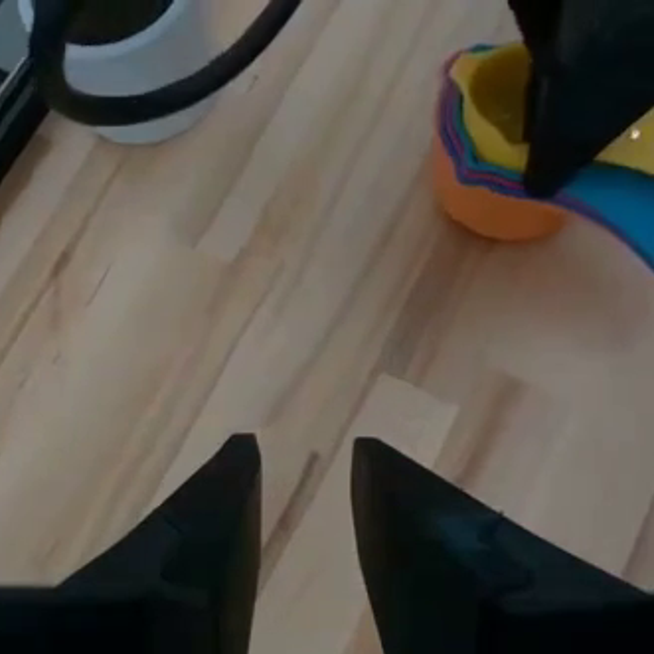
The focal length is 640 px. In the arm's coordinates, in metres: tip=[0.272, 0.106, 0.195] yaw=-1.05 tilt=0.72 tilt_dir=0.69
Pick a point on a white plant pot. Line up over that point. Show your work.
White plant pot: pixel (129, 68)
Where the gripper would land: (346, 554)
Offset right in the image ~ -0.094 m
Offset up in the image ~ 0.229 m
Image right, in the arm's axes = (cos(yaw), sin(yaw)) = (cos(-1.05), sin(-1.05)) = (0.498, -0.867)
Image up, in the arm's axes = (-sin(yaw), cos(yaw)) = (0.867, 0.498)
Move = offset right * image right + offset up * image up = -0.094 * (0.498, -0.867) + 0.229 * (0.867, 0.498) = (0.152, 0.196) m
New position = tip + move = (0.272, 0.106) + (0.152, 0.196) = (0.424, 0.302) m
Length of the move = sqrt(0.152**2 + 0.196**2) = 0.248 m
Lined up to begin with (within 0.02 m)? 0.248 >= 0.02, so no
